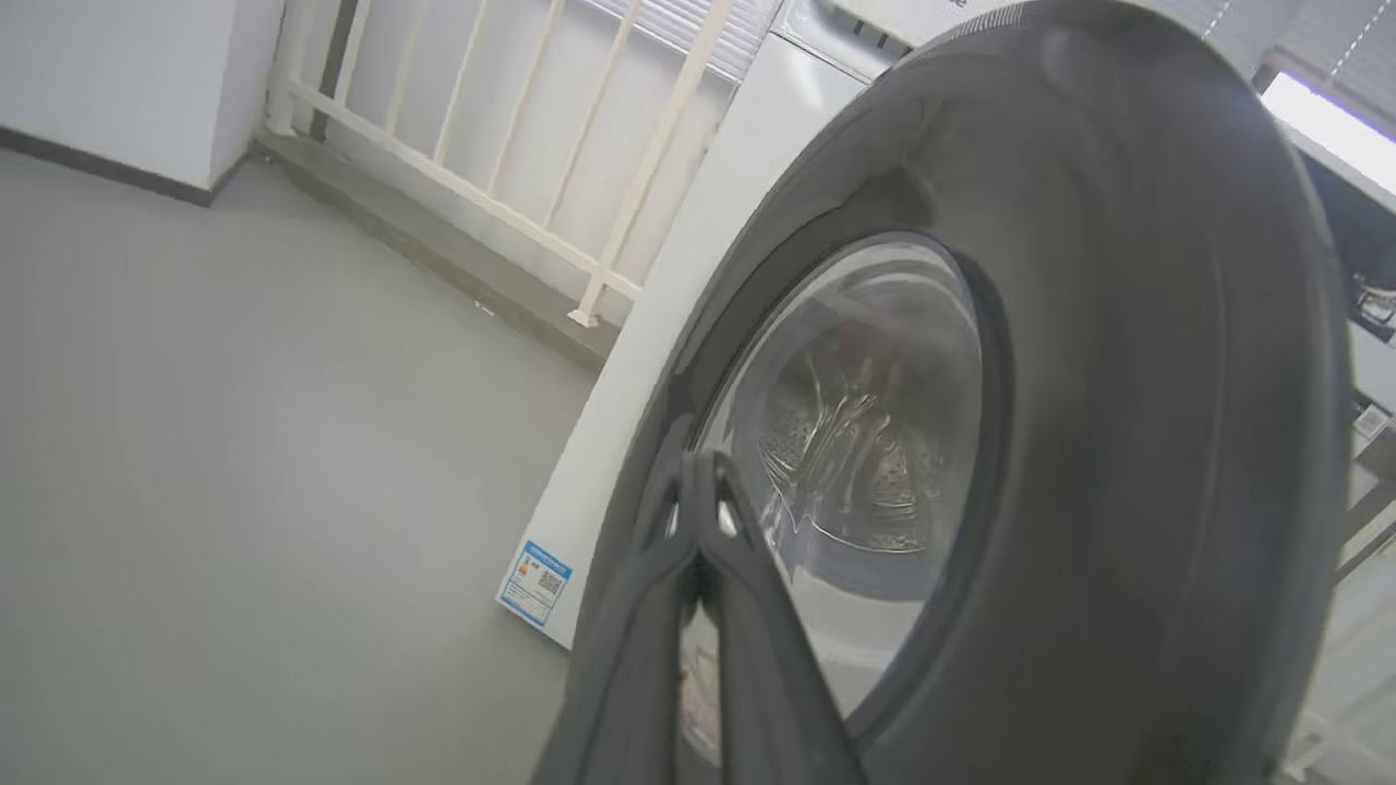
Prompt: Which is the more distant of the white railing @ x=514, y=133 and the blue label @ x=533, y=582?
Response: Comparing the white railing @ x=514, y=133 with the blue label @ x=533, y=582, the object at greater depth is the white railing.

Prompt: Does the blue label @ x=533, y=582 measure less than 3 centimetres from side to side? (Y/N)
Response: N

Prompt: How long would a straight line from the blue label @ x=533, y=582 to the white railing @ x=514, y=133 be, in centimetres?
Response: Measured in 3D, the distance from the blue label @ x=533, y=582 to the white railing @ x=514, y=133 is 110.4 centimetres.

